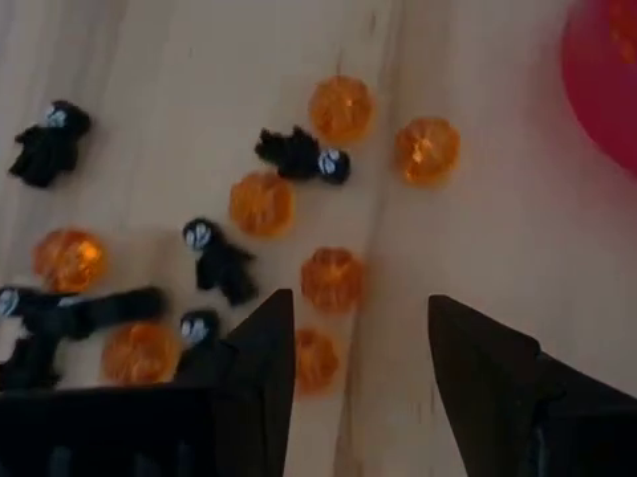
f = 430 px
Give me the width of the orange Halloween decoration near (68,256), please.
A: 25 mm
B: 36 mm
A: 25 mm
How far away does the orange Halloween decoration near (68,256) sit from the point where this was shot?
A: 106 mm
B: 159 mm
B: 159 mm
